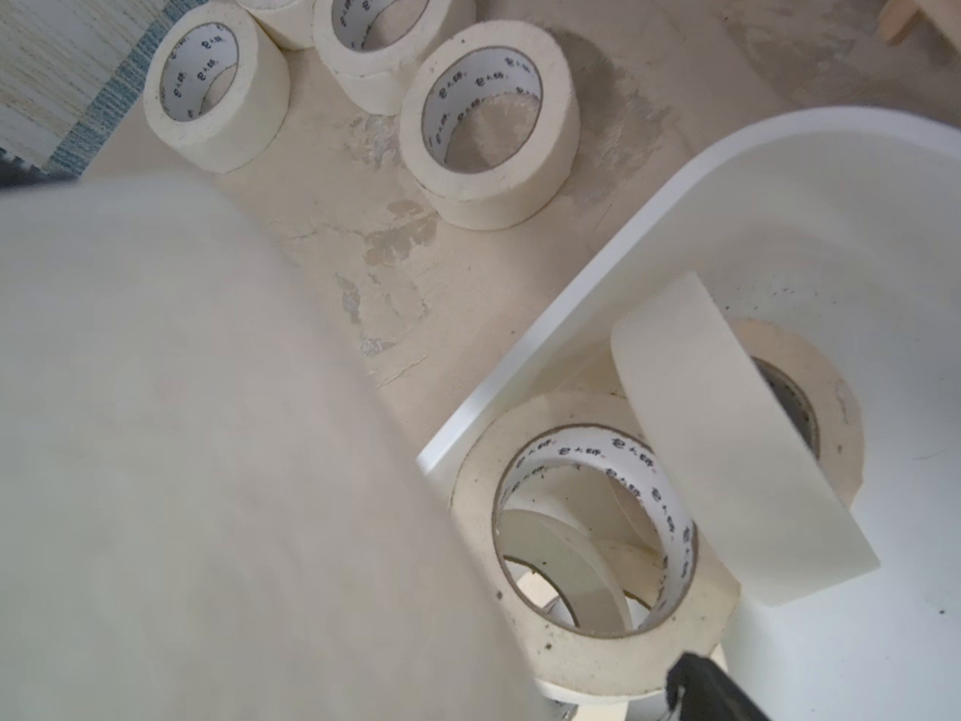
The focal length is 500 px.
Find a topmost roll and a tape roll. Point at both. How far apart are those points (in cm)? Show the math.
Topmost roll: pixel (371, 72), depth ≈ 35.2 cm
Tape roll: pixel (219, 75), depth ≈ 42.7 cm
Offset in the image plane ≈ 15.9 cm
Depth offset = 42.7 - 35.2 = 7.5 cm
Straight-line distance = sqrt(offset in the image plane^2 + depth offset^2) = sqrt(15.9^2 + 7.5^2) = 17.6 cm
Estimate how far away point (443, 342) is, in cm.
33.7
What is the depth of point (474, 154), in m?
0.351
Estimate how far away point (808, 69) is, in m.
0.293
